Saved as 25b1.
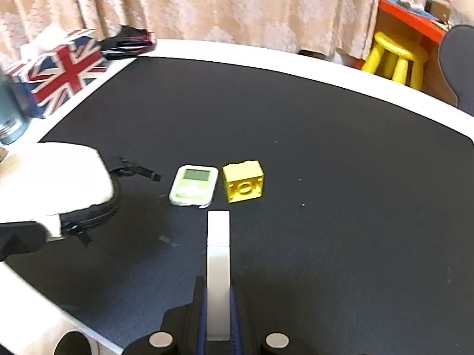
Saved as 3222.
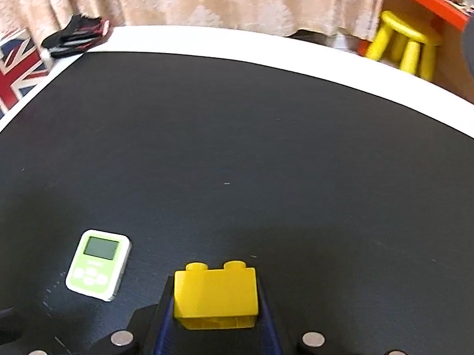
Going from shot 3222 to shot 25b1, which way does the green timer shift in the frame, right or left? right
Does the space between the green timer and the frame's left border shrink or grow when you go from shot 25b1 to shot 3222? shrink
